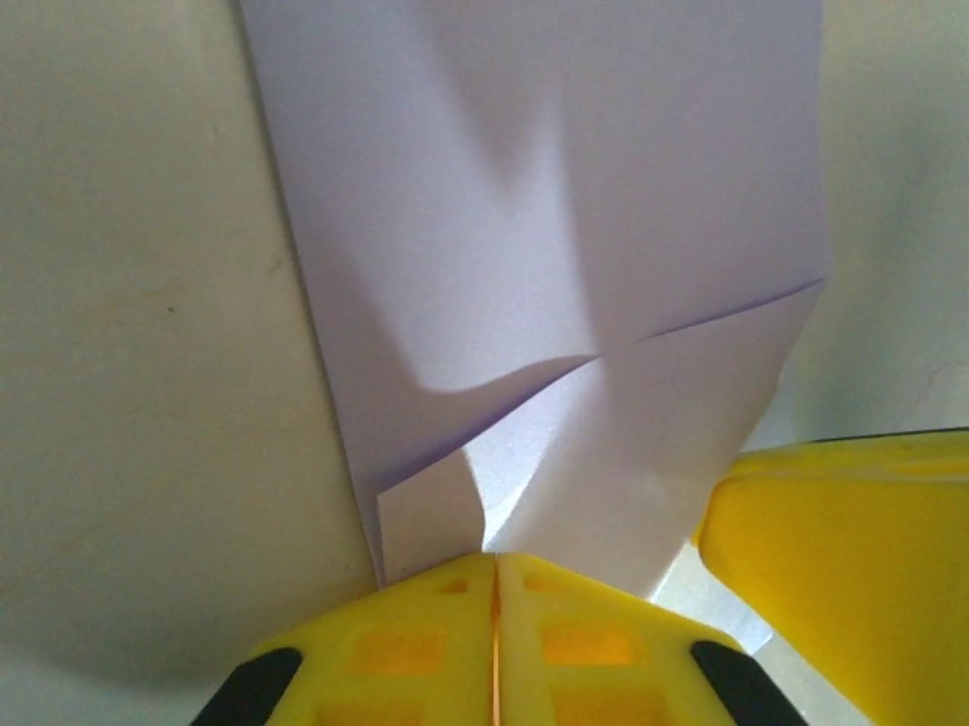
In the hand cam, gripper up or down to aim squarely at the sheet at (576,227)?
up
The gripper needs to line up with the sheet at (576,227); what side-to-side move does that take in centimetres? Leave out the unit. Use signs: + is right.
+1
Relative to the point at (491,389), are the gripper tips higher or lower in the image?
lower
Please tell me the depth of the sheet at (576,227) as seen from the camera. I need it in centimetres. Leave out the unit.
9
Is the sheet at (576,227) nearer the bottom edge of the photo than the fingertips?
no
